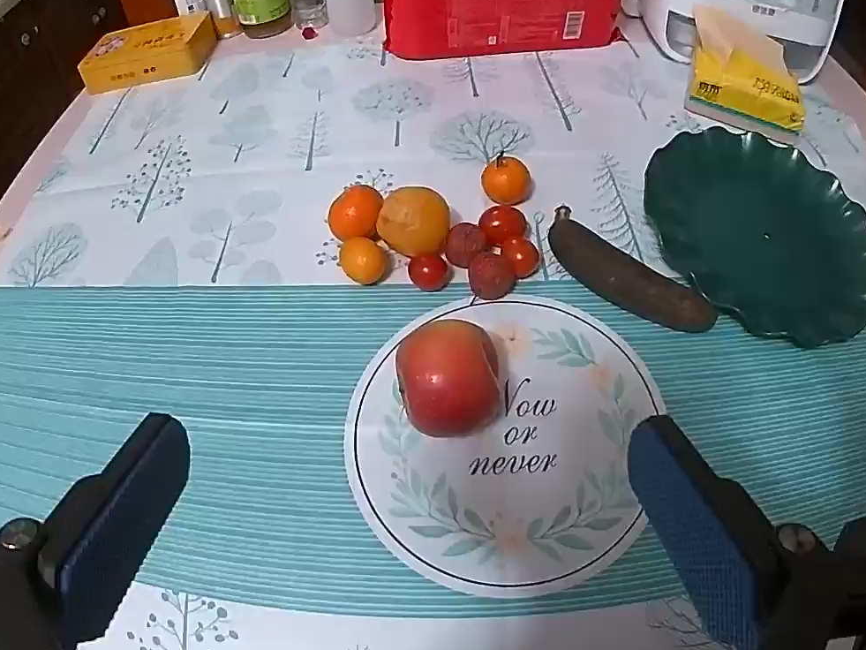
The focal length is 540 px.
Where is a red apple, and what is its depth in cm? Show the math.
Location: (447, 361)
Edges: (441, 319), (455, 435)
Size in the image = √((455 - 441)² + (435 - 319)²) = 117 px
Actual size ≈ 6.6 cm
Depth = focal length × actual size / size in the image = 540 × 6.6 / 117 = 30.5 cm
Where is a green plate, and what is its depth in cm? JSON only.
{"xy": [760, 230], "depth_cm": 39.3}
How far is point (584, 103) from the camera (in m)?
0.524
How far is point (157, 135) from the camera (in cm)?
55.0
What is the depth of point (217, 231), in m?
0.444
